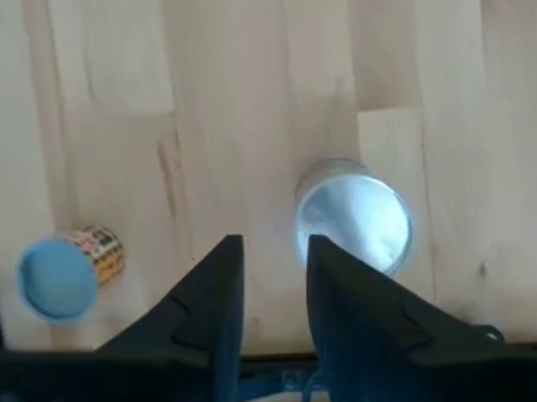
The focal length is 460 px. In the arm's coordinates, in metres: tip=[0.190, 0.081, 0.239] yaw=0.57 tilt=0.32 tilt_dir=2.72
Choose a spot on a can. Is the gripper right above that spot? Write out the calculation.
Can: pixel (354, 221)
Going straight down, the gripper lands at: (306, 167)
Offset right in the image ≈ 0.030 m
Offset up in the image ≈ -0.023 m
Image right, in the arm's axes = (cos(yaw), sin(yaw)) = (cos(0.57), sin(0.57)) = (0.842, 0.540)
Image up, in the arm's axes = (-sin(yaw), cos(yaw)) = (-0.540, 0.842)
Move = offset right · image right + offset up · image up = 0.030 · (0.842, 0.540) + (-0.023) · (-0.540, 0.842) = (0.038, -0.003) m
Goal = tip + move = (0.190, 0.081) + (0.038, -0.003) = (0.228, 0.078) m
Distance to move = √(0.038² + (-0.003)²) = 0.038 m
Lined up (within 0.02 m)? 0.038 ≥ 0.02, so no
